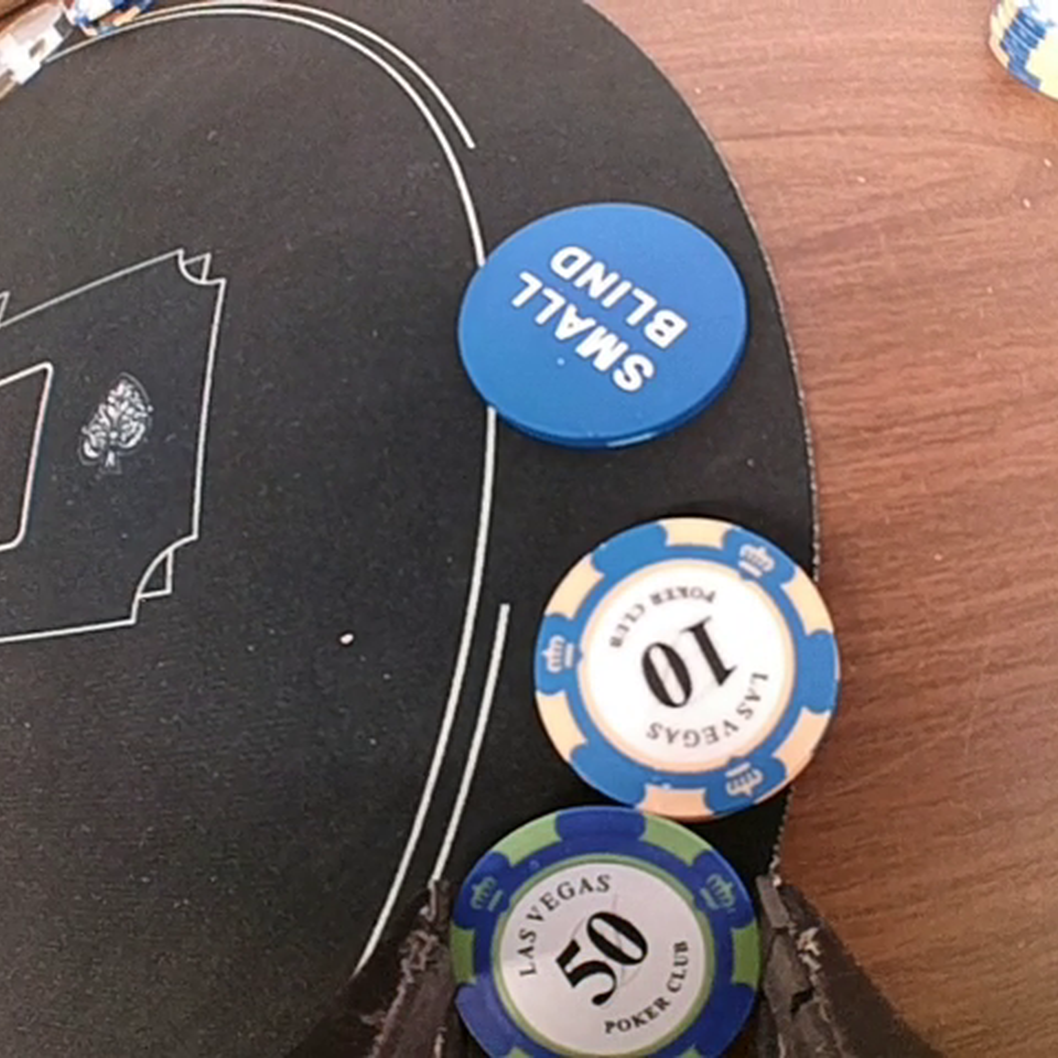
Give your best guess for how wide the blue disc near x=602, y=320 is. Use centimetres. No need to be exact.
5 cm.

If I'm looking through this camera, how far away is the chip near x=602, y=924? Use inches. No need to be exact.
3 in.

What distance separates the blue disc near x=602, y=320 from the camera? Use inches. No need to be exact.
5 in.

